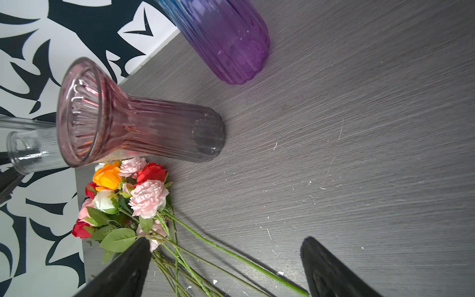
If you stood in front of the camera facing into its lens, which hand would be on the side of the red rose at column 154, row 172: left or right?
right
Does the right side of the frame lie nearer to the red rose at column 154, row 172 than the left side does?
no
